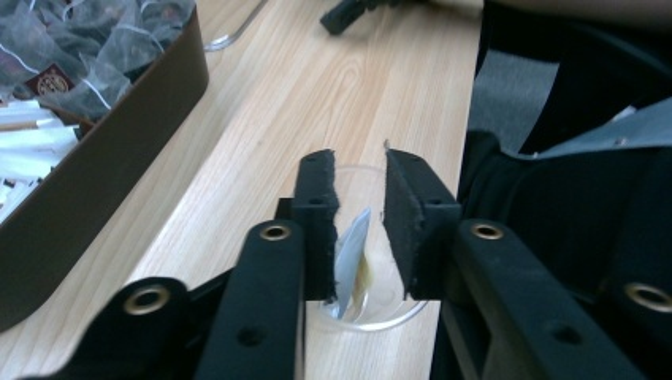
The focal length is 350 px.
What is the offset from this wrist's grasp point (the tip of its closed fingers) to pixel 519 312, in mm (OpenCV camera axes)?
(19, 17, -57)

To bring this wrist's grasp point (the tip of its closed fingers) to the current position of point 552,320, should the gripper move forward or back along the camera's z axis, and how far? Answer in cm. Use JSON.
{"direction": "back", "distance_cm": 5.9}

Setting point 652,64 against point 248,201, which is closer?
point 248,201

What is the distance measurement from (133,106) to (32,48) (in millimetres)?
60

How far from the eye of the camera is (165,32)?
0.744 ft

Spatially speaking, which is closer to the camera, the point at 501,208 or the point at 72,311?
the point at 72,311

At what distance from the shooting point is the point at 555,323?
0.05m

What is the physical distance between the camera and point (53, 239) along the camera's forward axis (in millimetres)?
182

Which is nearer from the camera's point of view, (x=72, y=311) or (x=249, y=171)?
(x=72, y=311)

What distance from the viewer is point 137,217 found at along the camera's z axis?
22.5 centimetres

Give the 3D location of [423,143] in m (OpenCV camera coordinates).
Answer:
(0.075, -0.040, 0.296)

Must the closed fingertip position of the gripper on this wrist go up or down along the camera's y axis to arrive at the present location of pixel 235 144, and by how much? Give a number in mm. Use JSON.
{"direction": "up", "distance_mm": 37}

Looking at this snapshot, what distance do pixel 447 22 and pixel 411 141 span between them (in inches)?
7.36

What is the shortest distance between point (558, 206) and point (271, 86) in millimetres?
269

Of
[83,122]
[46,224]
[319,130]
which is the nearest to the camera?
[46,224]

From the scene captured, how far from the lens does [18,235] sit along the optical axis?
0.16m

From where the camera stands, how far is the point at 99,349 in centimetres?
5.1

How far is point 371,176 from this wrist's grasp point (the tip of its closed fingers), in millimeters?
156

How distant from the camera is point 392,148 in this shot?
0.29m

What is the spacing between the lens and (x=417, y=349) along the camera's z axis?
0.21 m

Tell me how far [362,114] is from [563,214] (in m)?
0.19

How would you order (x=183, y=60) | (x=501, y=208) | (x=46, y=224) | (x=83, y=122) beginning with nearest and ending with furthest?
(x=46, y=224), (x=83, y=122), (x=183, y=60), (x=501, y=208)

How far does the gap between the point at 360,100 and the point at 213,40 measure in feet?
0.48

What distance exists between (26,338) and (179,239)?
8.9cm

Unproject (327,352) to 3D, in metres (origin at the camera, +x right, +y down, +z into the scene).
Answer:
(-0.005, 0.097, 0.204)

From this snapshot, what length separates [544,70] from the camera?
4.726 ft

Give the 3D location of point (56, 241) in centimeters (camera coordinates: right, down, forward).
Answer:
(-15.1, 2.8, 18.4)
